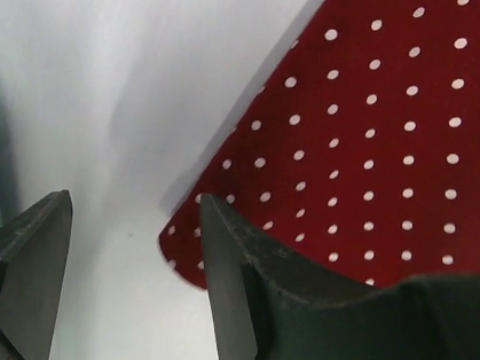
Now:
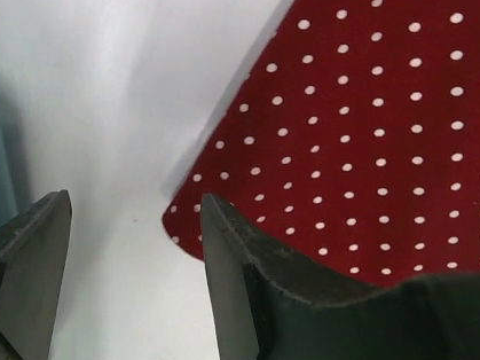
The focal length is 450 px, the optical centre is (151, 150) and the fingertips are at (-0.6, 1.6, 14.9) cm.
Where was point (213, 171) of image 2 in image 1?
[218, 191]
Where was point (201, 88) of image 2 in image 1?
[208, 100]
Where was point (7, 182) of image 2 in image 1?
out of view
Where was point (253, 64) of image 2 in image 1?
[269, 76]
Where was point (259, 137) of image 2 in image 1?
[271, 158]
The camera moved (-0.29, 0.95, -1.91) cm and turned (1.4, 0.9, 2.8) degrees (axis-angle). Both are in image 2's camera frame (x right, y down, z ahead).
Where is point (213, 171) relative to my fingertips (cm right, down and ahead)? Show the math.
In image 1: (218, 191)
Lens distortion: small
Without the rotation = (218, 191) rotated by (-1.4, -0.9, -2.8) degrees = (213, 199)
Parallax in y = 199 − 171 = 28 px
Pixels from centre = 199 − 150 = 49 px
Depth = (focal length × move down − pixels from centre × move ahead) / parallax = (450 × 0.95 − 49 × (-1.91)) / 28 = (427.5 − (-93.59)) / 28 = 521.09 / 28 = 18.6 cm
Right of the camera = (x − centre x) × depth / focal length = (213 − 151) × 18.6 / 450 = 2.6 cm
Down from the camera = (y − centre y) × depth / focal length = (171 − 150) × 18.6 / 450 = 0.9 cm
Offset = (right, down, depth) − fingertips = (2.6, 0.9, 18.6) − (-0.6, 1.6, 14.9) = (3.2, -0.7, 3.7) cm
Would closing now pinch that exact spot? no
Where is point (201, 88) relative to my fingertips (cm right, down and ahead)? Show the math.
In image 1: (208, 100)
Lens distortion: small
Without the rotation = (208, 100) rotated by (-1.4, -0.9, -2.8) degrees = (198, 109)
Parallax in y = 109 − 88 = 21 px
Pixels from centre = 109 − 150 = -41 px
Depth = (focal length × move down − pixels from centre × move ahead) / parallax = (450 × 0.95 − (-41) × (-1.91)) / 21 = (427.5 − 78.31) / 21 = 349.19 / 21 = 16.6 cm
Right of the camera = (x − centre x) × depth / focal length = (201 − 151) × 16.6 / 450 = 1.8 cm
Down from the camera = (y − centre y) × depth / focal length = (88 − 150) × 16.6 / 450 = -2.3 cm
Offset = (right, down, depth) − fingertips = (1.8, -2.3, 16.6) − (-0.6, 1.6, 14.9) = (2.4, -3.9, 1.7) cm
Would closing now pinch that exact spot? no
